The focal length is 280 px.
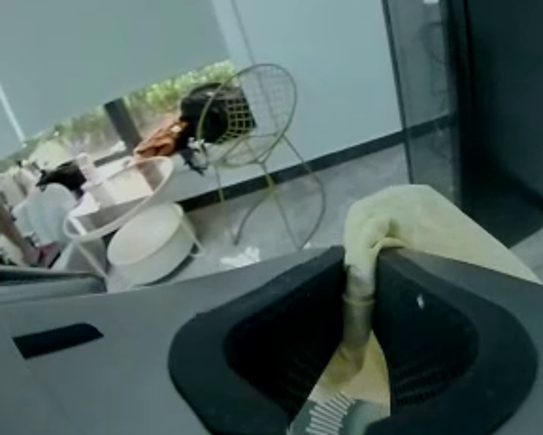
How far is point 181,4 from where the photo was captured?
1212 millimetres

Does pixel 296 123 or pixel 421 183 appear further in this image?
pixel 296 123

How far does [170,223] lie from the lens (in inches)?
61.69

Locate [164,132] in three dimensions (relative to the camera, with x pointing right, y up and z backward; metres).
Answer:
(-0.636, 0.453, -1.652)

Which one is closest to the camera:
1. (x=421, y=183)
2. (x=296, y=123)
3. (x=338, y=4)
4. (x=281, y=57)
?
(x=421, y=183)

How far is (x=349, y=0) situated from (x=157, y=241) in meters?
1.544

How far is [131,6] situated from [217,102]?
28.13 inches

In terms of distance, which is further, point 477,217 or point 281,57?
point 281,57

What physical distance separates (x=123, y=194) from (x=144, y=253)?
30.9cm

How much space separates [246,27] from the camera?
1189 millimetres

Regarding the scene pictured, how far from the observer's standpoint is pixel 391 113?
1.413 meters

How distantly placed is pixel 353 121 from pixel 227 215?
88.9cm

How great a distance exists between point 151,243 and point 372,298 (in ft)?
5.220

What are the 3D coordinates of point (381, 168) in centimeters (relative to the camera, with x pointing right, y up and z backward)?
(58.7, 24.3, -145.5)

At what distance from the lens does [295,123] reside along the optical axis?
1.493 metres

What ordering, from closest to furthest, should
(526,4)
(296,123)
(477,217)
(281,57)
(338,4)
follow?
(526,4) < (477,217) < (338,4) < (281,57) < (296,123)

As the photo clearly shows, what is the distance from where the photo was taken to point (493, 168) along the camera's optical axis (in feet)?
1.943

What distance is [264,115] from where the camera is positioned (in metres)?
1.475

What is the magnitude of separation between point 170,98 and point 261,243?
3.335 ft

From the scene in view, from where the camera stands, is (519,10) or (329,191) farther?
(329,191)

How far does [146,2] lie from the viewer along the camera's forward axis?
3.998 feet

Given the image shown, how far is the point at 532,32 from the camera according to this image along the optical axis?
361 millimetres

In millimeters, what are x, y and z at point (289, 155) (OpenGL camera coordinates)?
(95, 349, -1638)
